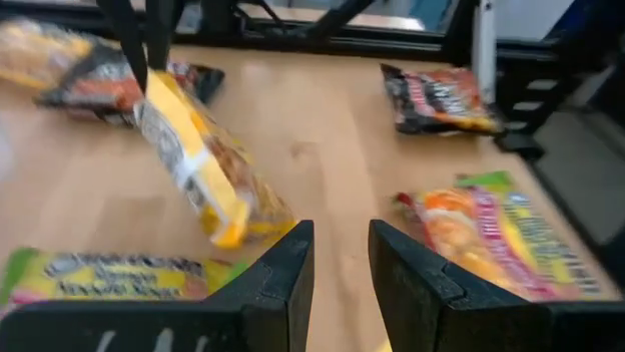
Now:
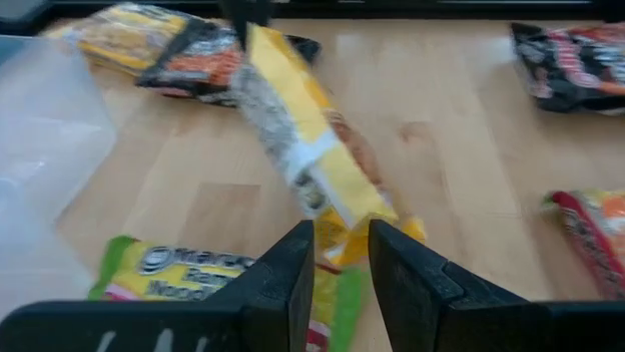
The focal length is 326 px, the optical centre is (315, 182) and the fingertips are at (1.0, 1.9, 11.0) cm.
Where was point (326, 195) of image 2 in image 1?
[204, 194]
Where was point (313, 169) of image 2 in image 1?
[195, 177]
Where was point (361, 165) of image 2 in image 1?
[226, 171]
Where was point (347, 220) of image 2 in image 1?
[220, 215]
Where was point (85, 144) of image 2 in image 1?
out of view
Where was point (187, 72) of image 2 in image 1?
[93, 96]
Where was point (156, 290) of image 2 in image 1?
[64, 290]
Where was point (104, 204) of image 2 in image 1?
[4, 219]
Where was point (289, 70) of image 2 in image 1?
[179, 105]
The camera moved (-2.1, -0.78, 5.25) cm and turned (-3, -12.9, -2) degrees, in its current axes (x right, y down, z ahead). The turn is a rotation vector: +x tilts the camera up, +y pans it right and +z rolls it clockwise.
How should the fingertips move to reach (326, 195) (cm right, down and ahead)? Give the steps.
Same point in image 1: (204, 194)
Lens distortion: small
Without the rotation = (204, 194) rotated by (3, 12.9, 2) degrees = (281, 174)
Parallax in x = 281 − 326 = -45 px
Pixels from centre = 281 − 315 = -34 px
Depth = (focal length × move right − pixels from centre × move ahead) ÷ parallax = (326 × (-2.1) − (-34) × 5.25) ÷ (-45) = (-684.6 − (-178.5)) ÷ (-45) = -506.1 ÷ (-45) = 11.2 cm
Right of the camera = (x − centre x) × depth ÷ focal length = (326 − 315) × 11.2 ÷ 326 = 0.4 cm
Down from the camera = (y − centre y) × depth ÷ focal length = (195 − 182) × 11.2 ÷ 326 = 0.4 cm
Offset = (right, down, depth) − fingertips = (0.4, 0.4, 11.2) − (1.0, 1.9, 11.0) = (-0.6, -1.5, 0.2) cm
Would the fingertips close on that exact spot? maybe
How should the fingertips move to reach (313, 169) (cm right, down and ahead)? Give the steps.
Same point in image 1: (195, 177)
Lens distortion: small
Without the rotation = (195, 177) rotated by (3, 12.9, 2) degrees = (274, 158)
Parallax in x = 274 − 313 = -39 px
Pixels from centre = 274 − 315 = -41 px
Depth = (focal length × move right − pixels from centre × move ahead) ÷ parallax = (326 × (-2.1) − (-41) × 5.25) ÷ (-39) = (-684.6 − (-215.25)) ÷ (-39) = -469.35 ÷ (-39) = 12.0 cm
Right of the camera = (x − centre x) × depth ÷ focal length = (313 − 315) × 12.0 ÷ 326 = -0.1 cm
Down from the camera = (y − centre y) × depth ÷ focal length = (169 − 182) × 12.0 ÷ 326 = -0.5 cm
Offset = (right, down, depth) − fingertips = (-0.1, -0.5, 12.0) − (1.0, 1.9, 11.0) = (-1.1, -2.4, 1.0) cm
Would the fingertips close on that exact spot? no
